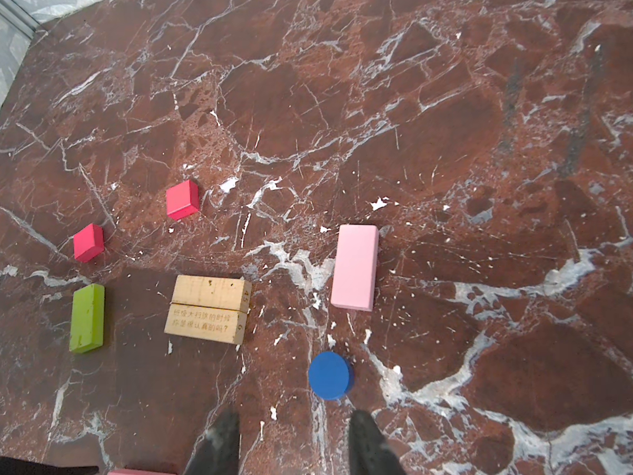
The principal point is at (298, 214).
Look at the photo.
Write the position of the blue disc relative to the camera as x, y, z, in millimetres, using the axes x right, y down, z forward. (30, 101, 252)
